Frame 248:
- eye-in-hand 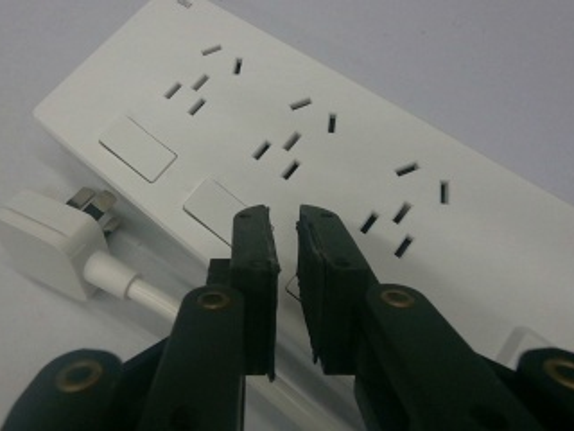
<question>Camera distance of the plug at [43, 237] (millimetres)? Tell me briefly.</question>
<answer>114 millimetres or so.</answer>
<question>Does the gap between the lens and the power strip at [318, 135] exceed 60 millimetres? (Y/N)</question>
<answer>Y</answer>
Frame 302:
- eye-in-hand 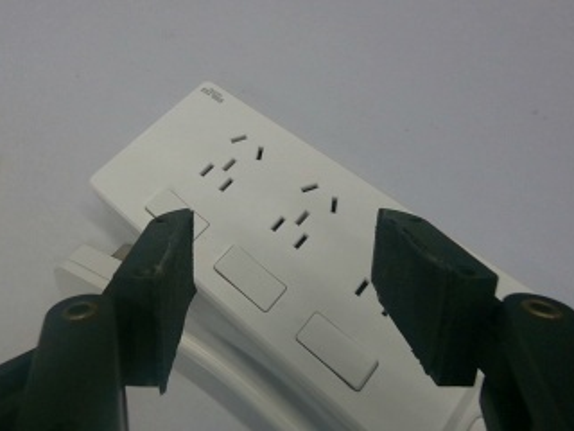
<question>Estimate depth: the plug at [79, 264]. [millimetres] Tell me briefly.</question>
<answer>The depth is 149 millimetres.</answer>
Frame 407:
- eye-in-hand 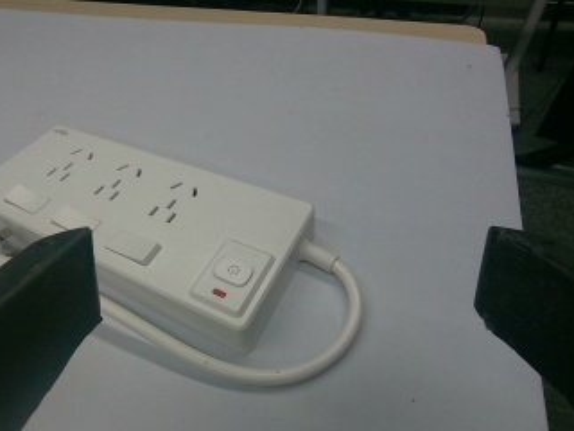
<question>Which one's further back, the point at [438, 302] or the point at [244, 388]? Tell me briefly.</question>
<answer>The point at [438, 302] lies farther out.</answer>
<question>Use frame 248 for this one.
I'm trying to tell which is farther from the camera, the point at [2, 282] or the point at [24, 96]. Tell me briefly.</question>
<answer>The point at [24, 96].</answer>
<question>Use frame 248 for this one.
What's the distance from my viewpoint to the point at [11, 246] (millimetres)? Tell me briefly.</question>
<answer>That's 127 millimetres.</answer>
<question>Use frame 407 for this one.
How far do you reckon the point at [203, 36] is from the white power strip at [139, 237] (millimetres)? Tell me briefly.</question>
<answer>Close to 323 millimetres.</answer>
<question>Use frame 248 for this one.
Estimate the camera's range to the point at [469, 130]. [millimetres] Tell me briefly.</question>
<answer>About 166 millimetres.</answer>
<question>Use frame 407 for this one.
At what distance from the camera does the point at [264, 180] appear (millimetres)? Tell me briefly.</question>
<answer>The camera is 275 millimetres from the point at [264, 180].</answer>
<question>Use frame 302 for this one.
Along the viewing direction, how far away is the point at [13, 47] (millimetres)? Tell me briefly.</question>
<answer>252 millimetres from the camera.</answer>
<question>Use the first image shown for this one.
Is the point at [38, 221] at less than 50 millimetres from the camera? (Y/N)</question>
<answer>N</answer>
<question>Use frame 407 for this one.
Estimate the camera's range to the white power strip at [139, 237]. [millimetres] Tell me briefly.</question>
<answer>Roughly 206 millimetres from the viewpoint.</answer>
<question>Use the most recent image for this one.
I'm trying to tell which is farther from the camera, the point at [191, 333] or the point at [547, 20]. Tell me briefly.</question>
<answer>The point at [547, 20], by depth.</answer>
